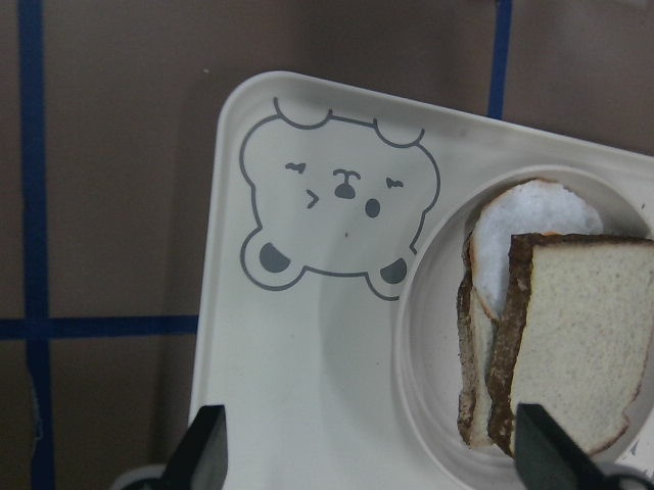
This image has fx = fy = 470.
### Which direction and how far sideways to align the fingertips with the paler slice @ (580, 332)? No need to be exact.
right: 13 cm

### If the end effector travels 5 cm straight along where it's pointed, does it stop short of the paler slice @ (580, 332)?
yes

